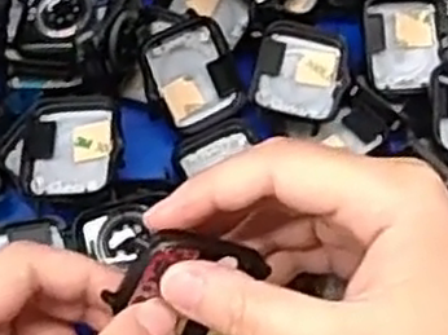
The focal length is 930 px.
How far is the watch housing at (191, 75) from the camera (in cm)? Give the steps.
Endpoints: (168, 27), (211, 122)
Actual size ≈ 4.2 cm
Apparent size = √((211 − 168)² + (122 − 27)²) = 104 px
Distance = focal length × actual size ÷ apparent size = 930 × 4.2 ÷ 104 = 37.6 cm
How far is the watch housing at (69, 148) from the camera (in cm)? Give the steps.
Endpoints: (3, 148), (120, 148)
Actual size ≈ 4.5 cm
Apparent size = 120 − 3 = 117 px
Distance = focal length × actual size ÷ apparent size = 930 × 4.5 ÷ 117 = 35.8 cm
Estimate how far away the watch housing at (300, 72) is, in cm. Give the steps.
Endpoints: (256, 59), (349, 83)
Actual size ≈ 3.9 cm
Apparent size = √((349 − 256)² + (83 − 59)²) = 96 px
Distance = focal length × actual size ÷ apparent size = 930 × 3.9 ÷ 96 = 37.8 cm
